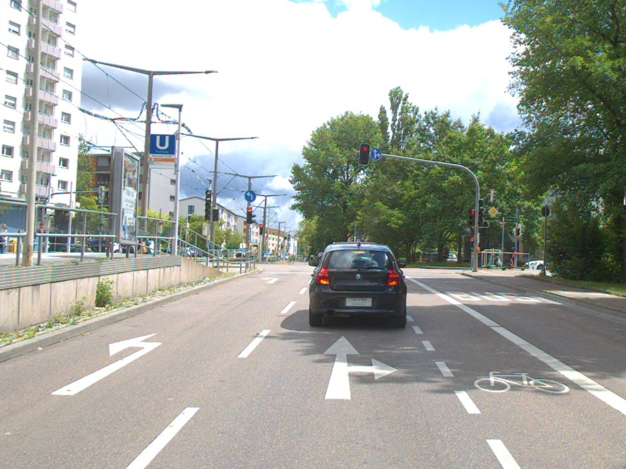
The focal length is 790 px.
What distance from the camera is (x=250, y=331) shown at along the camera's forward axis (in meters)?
13.1

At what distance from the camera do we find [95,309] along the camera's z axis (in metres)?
14.8

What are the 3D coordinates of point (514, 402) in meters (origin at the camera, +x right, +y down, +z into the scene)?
(1.92, 1.54, 7.47)

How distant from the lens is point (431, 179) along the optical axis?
7078 centimetres

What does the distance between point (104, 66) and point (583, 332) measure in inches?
1310

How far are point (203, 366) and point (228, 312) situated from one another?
674 centimetres

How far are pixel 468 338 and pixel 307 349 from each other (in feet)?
9.43

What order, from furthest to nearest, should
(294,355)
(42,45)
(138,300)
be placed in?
(138,300), (42,45), (294,355)

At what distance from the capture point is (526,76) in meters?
27.5

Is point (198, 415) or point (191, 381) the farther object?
point (191, 381)

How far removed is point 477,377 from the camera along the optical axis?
894 centimetres

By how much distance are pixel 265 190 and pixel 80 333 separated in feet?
96.6

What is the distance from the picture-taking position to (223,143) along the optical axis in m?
65.4

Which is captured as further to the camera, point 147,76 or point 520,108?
point 147,76

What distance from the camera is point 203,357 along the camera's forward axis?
1030cm

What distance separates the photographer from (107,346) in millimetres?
11165

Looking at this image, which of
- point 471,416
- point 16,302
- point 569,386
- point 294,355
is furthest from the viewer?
point 16,302

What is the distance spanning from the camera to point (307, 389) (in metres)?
8.16

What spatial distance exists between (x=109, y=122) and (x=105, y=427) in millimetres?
36046

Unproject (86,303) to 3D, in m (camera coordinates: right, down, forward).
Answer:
(-3.84, 1.12, 13.93)

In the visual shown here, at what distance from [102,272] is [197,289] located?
6412 mm

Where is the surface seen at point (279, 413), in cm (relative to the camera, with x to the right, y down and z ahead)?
(-29, 151, 707)

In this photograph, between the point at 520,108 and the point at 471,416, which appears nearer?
the point at 471,416
